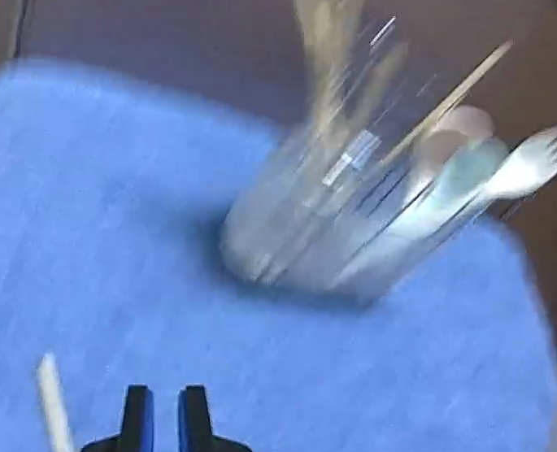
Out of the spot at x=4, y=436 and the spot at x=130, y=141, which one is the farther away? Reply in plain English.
I think the spot at x=130, y=141.
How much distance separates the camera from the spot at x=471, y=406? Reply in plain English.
The camera is 369 mm from the spot at x=471, y=406.
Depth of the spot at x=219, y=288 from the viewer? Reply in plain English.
About 321 mm.
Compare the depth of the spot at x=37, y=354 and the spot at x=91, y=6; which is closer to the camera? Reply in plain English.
Closer: the spot at x=37, y=354
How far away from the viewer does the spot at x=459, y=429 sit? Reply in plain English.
About 347 mm.
